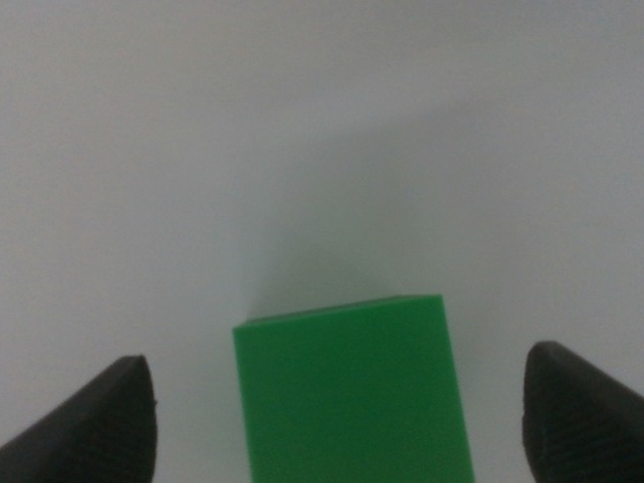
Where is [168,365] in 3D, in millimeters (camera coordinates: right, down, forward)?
(-45, 37, 180)

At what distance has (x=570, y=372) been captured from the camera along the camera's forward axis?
0.330 feet

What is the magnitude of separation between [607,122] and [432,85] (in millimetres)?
59

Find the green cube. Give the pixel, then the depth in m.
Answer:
(356, 391), 0.137 m

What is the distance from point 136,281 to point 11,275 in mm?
36

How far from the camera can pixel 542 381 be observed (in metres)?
0.109

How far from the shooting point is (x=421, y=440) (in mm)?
138

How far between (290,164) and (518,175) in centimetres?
7.3

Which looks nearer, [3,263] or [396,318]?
[396,318]

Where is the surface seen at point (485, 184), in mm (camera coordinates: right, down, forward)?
(52, -18, 195)

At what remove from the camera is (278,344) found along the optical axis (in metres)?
0.137

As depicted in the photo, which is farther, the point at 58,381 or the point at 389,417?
the point at 58,381

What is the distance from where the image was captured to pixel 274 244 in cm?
18.7

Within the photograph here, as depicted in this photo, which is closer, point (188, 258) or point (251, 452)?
point (251, 452)

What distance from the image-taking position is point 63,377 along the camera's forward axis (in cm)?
18.0

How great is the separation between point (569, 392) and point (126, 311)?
0.129 metres

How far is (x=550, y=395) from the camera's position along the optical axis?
0.106 meters

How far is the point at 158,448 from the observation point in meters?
0.178
